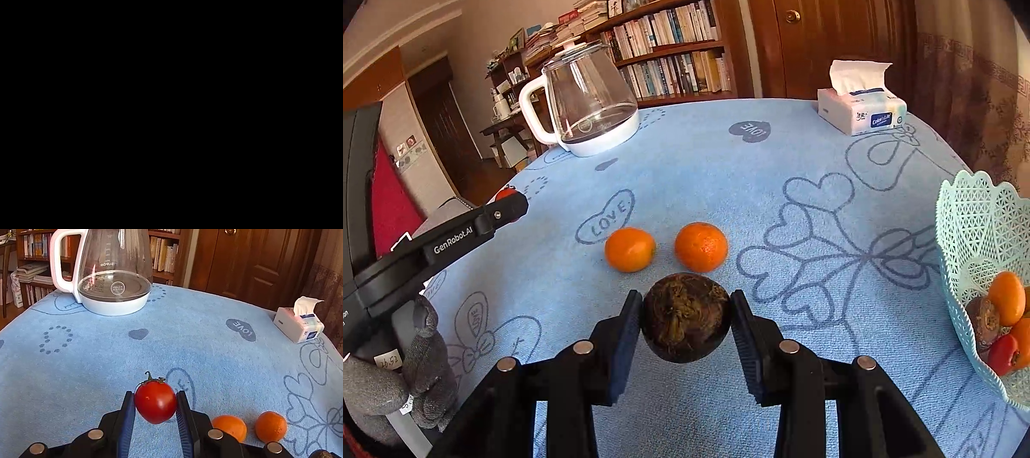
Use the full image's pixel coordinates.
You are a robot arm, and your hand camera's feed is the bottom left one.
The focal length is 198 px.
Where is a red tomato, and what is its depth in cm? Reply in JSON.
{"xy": [155, 402], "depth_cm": 10.9}
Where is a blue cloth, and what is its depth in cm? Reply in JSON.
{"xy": [61, 391], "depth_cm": 20.5}
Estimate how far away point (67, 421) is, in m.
0.179
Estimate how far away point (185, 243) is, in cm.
108.8
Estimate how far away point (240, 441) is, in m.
0.166
